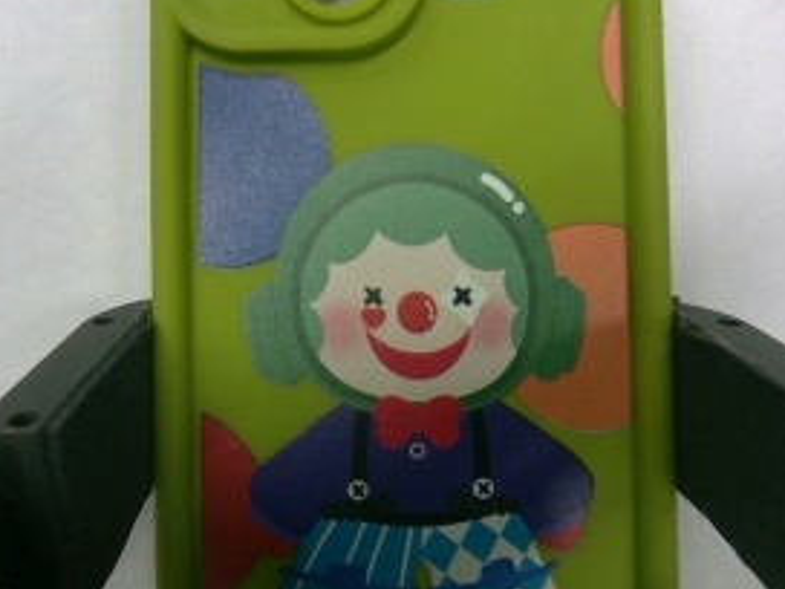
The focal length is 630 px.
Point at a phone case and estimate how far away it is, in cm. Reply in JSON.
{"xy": [411, 229], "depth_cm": 8.3}
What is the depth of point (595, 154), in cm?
8.4
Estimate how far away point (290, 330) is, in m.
0.084
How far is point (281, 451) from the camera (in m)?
0.083
